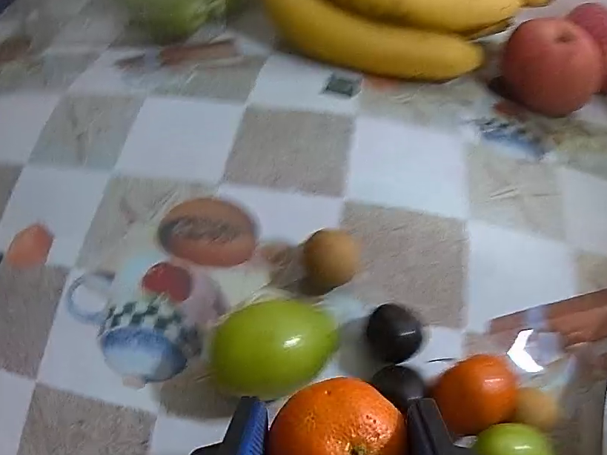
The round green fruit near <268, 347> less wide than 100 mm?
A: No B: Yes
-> B
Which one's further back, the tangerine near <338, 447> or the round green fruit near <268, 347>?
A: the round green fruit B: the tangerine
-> A
